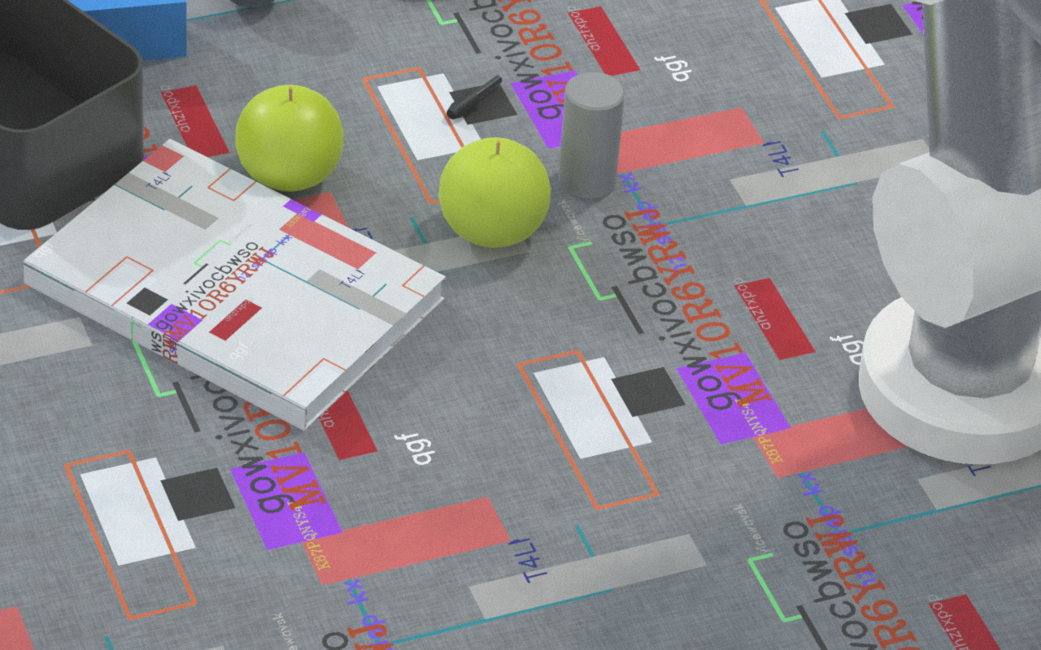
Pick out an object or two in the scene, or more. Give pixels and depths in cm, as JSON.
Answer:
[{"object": "book", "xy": [235, 283], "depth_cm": 264.0}, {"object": "plug", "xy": [471, 99], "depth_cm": 280.8}]

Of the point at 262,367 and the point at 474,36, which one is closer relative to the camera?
the point at 262,367

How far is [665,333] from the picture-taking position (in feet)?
8.720

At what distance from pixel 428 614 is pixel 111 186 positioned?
1.463ft

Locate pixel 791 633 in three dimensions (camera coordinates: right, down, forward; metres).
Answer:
(0.167, 0.190, 2.465)

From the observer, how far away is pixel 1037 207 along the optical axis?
2.478m

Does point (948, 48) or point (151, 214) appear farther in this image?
point (151, 214)

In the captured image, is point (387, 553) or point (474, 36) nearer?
point (387, 553)

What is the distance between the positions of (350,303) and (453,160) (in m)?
0.130

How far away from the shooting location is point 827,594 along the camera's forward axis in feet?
8.173

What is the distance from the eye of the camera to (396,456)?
2.559 meters

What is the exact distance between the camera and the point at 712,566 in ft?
8.212

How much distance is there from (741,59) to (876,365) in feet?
1.185

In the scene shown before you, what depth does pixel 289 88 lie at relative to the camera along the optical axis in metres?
2.700

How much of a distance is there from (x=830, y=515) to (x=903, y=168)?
0.748ft

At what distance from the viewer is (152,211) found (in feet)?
8.817

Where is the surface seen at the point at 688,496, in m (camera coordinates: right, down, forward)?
(0.107, 0.109, 2.548)

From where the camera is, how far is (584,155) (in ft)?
8.943
